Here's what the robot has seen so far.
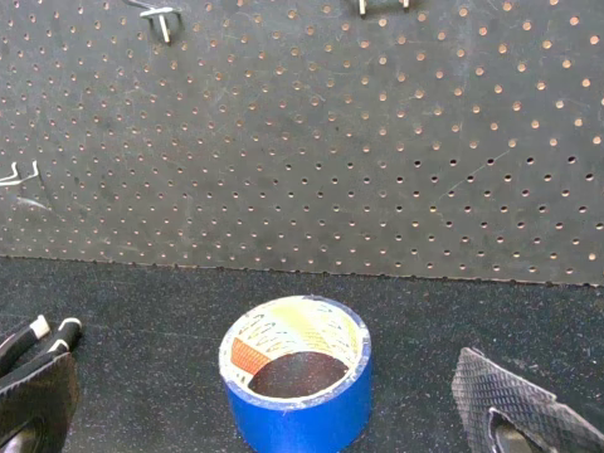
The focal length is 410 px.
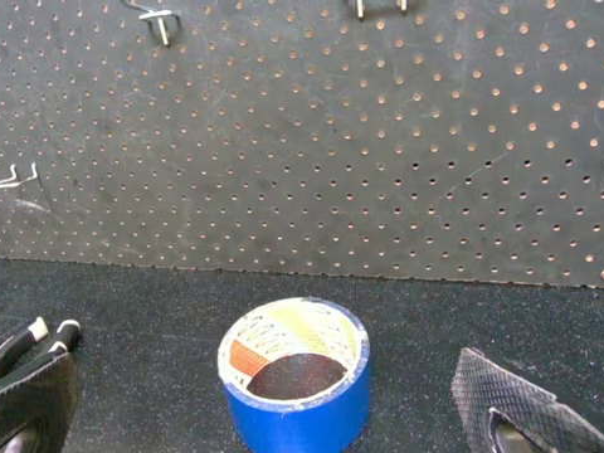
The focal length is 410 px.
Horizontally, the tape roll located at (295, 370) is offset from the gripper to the right.
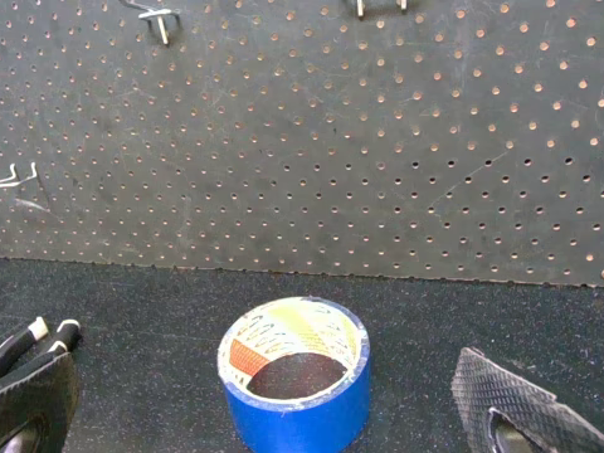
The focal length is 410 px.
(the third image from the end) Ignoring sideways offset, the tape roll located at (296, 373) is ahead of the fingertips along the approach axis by 0.114 metres.
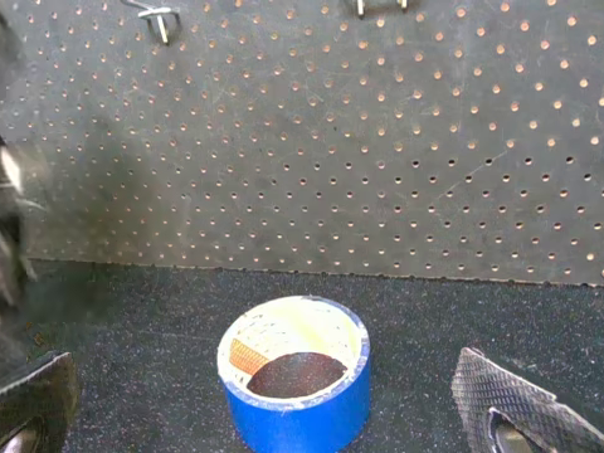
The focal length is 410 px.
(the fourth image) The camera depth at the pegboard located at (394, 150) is 0.317 metres.
